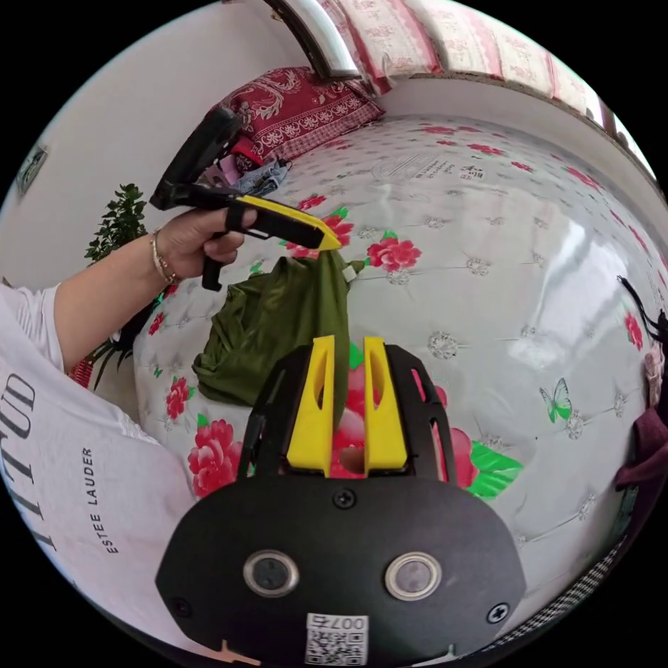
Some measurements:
Input: Are the camera and pixel (321, 197) less than 0.27 m apart?
Output: No.
Input: Tell me the distance between the camera and pixel (354, 291). Roughly is fine.
Output: It's about 0.37 m away.
Input: Answer this for the image: pixel (288, 278) closer to the camera than the flowered bed cover at (493, 279)?
Output: No.
Input: Pixel (201, 323) farther than pixel (461, 241) by? Roughly is fine.
Output: It's 0.15 m deeper.
Input: What is the distance between the camera and the shirt at (278, 322)? Roughly is fine.
Output: 0.35 m or so.
